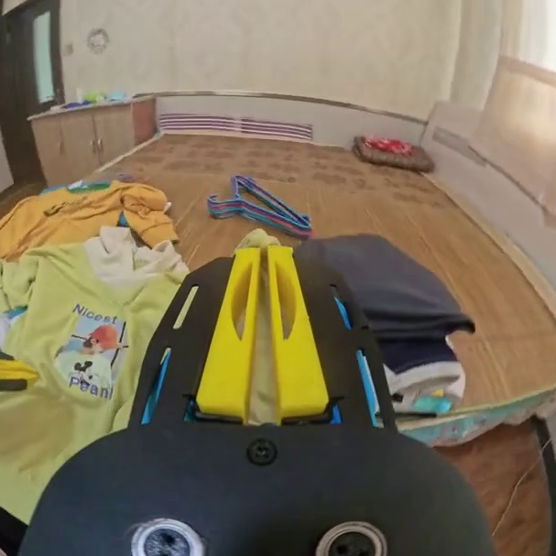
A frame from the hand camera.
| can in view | false |
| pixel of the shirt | (45, 389) |
